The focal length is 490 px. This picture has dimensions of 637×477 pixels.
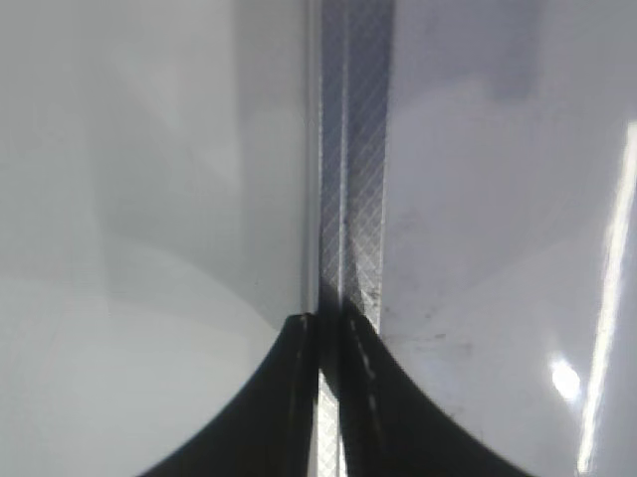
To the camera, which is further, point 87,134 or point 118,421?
point 118,421

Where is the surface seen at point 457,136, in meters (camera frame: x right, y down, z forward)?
(0.038, -0.024, 0.135)

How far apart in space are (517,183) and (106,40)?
0.376ft

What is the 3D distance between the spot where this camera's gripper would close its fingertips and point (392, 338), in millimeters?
36

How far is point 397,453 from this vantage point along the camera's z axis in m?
0.065

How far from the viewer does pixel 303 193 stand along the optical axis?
14.0 cm

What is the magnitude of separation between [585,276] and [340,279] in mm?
78

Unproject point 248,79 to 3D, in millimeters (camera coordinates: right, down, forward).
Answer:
(-18, -36, 125)

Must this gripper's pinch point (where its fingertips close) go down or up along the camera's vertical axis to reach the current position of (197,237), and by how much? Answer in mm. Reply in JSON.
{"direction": "up", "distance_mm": 31}

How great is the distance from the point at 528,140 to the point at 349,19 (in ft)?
0.198

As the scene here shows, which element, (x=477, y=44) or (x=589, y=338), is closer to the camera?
(x=477, y=44)

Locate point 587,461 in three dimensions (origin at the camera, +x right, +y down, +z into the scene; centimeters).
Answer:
(9.5, 8.5, 17.5)

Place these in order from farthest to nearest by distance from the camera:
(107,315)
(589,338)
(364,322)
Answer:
(589,338) > (107,315) > (364,322)

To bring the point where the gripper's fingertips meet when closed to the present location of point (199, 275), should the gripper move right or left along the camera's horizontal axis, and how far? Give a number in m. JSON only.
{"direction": "left", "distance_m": 0.036}

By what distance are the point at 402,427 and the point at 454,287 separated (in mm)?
82

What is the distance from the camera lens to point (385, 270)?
14.4cm

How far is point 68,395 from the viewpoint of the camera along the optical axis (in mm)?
140

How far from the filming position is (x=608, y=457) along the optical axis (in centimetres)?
17.5

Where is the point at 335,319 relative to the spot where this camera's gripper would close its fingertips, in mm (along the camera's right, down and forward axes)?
(2, -8, 17)

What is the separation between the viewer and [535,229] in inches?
5.78

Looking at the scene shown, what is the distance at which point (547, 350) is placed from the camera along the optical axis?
160mm

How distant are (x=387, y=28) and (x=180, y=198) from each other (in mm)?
69

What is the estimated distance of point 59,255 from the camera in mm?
128

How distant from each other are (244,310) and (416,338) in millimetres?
53

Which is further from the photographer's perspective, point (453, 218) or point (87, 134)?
point (453, 218)

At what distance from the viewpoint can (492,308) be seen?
0.499 feet

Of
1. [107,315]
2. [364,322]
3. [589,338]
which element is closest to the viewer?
[364,322]
